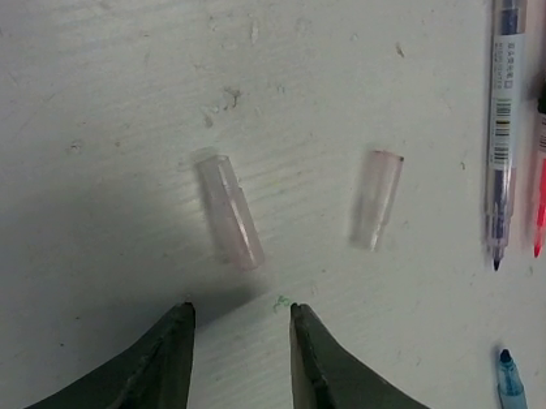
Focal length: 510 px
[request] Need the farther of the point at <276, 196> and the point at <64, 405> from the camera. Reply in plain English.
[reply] My answer is the point at <276, 196>.
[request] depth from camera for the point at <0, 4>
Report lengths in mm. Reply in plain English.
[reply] I'd say 110 mm.
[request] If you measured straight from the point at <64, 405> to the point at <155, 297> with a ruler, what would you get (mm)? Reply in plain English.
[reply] roughly 68 mm
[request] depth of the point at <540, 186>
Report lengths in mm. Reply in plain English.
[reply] 212 mm, roughly.
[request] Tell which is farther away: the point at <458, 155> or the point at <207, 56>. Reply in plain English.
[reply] The point at <458, 155>, I'd say.
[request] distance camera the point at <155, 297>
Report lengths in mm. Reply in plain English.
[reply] About 145 mm from the camera.
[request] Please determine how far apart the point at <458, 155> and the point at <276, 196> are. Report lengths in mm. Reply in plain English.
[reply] Approximately 75 mm.
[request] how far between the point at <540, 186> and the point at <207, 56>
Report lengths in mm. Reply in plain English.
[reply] The distance is about 154 mm.
